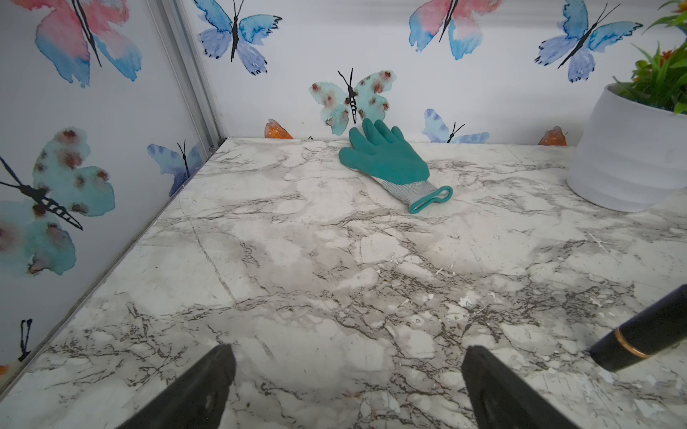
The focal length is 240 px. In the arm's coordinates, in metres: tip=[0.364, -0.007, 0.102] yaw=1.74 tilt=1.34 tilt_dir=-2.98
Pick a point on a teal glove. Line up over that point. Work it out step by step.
Teal glove: at (383, 155)
Where the gripper would land: (344, 417)
Gap right in the image ≈ 0.057 m
Gap up in the image ≈ 0.287 m
Image right, in the arm's axes = (cos(yaw), sin(yaw)) = (cos(1.74), sin(1.74)) = (-0.168, 0.986)
Image up, in the arm's axes = (-sin(yaw), cos(yaw)) = (-0.986, -0.168)
Move = gap right × image right + gap up × image up = 0.057 × (-0.168, 0.986) + 0.287 × (-0.986, -0.168) = (-0.293, 0.008) m
Goal = tip + move = (0.364, -0.007) + (-0.293, 0.008) = (0.071, 0.001) m
Distance to move = √((-0.293)² + 0.008²) = 0.293 m
Already lined up (within 0.02 m)? 0.293 ≥ 0.02, so no
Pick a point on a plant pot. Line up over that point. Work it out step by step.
Plant pot: at (628, 168)
Where the gripper would land: (344, 417)
Gap right in the image ≈ 0.310 m
Gap up in the image ≈ 0.192 m
Image right, in the arm's axes = (cos(yaw), sin(yaw)) = (cos(1.74), sin(1.74)) = (-0.168, 0.986)
Image up, in the arm's axes = (-sin(yaw), cos(yaw)) = (-0.986, -0.168)
Move = gap right × image right + gap up × image up = 0.310 × (-0.168, 0.986) + 0.192 × (-0.986, -0.168) = (-0.241, 0.273) m
Goal = tip + move = (0.364, -0.007) + (-0.241, 0.273) = (0.123, 0.266) m
Distance to move = √((-0.241)² + 0.273²) = 0.364 m
Already lined up (within 0.02 m)? 0.364 ≥ 0.02, so no
